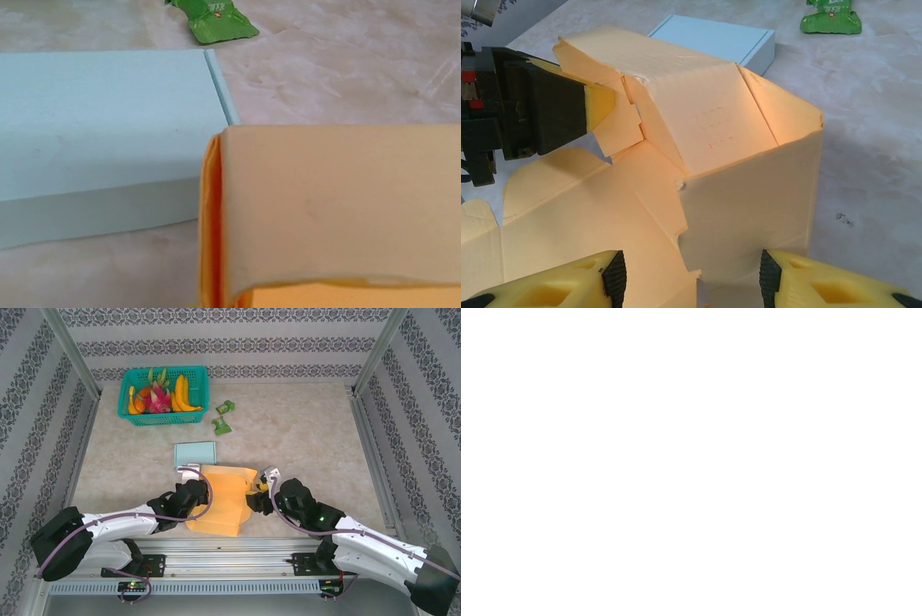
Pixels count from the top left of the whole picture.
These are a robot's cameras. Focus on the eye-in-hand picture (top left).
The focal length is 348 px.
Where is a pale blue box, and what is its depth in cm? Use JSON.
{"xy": [78, 133], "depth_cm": 17.7}
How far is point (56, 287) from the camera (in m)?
0.176
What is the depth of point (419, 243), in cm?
5.2
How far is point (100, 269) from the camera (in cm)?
18.5
